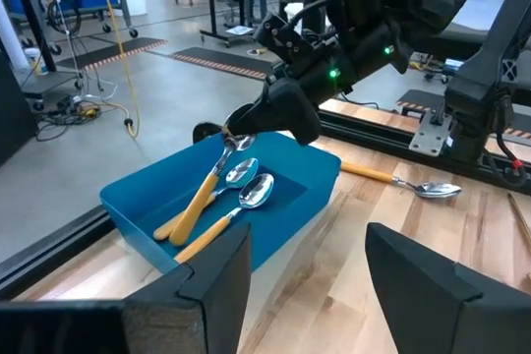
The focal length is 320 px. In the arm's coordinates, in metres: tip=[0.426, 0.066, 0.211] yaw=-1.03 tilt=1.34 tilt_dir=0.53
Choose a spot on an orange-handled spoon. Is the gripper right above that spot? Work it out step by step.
Orange-handled spoon: at (200, 192)
Where the gripper would land: below the picture
Offset right in the picture: about -0.104 m
Offset up in the picture: about 0.242 m
Picture right, in the arm's axes = (cos(yaw), sin(yaw)) = (cos(-1.03), sin(-1.03)) = (0.515, -0.857)
Picture up, in the arm's axes = (-sin(yaw), cos(yaw)) = (0.857, 0.515)
Move = offset right * picture right + offset up * picture up = -0.104 * (0.515, -0.857) + 0.242 * (0.857, 0.515) = (0.154, 0.214) m
New position = tip + move = (0.426, 0.066) + (0.154, 0.214) = (0.580, 0.280) m
Length of the move = sqrt(0.154^2 + 0.214^2) = 0.264 m
Lined up (within 0.02 m)? 0.264 >= 0.02, so no
